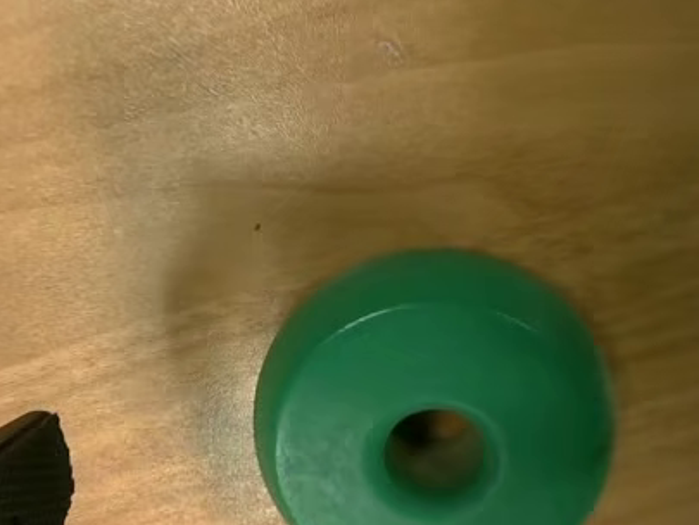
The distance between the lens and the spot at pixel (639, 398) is 12 centimetres.
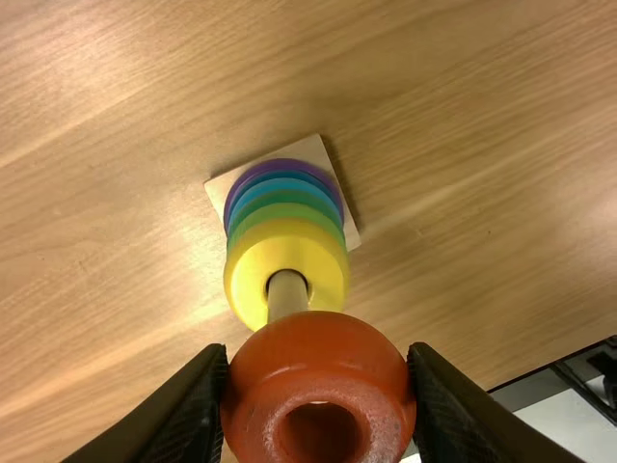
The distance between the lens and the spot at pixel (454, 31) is 25 centimetres.
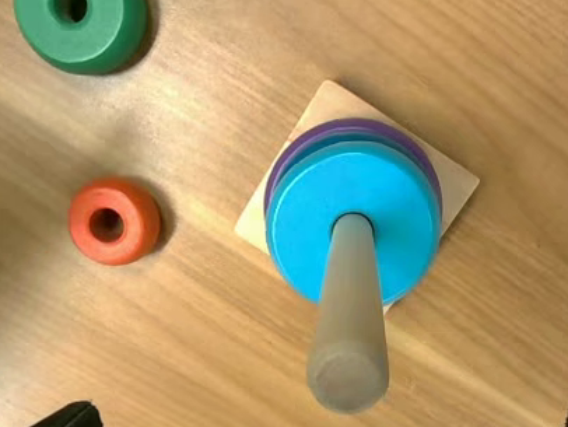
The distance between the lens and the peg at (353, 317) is 10 centimetres.
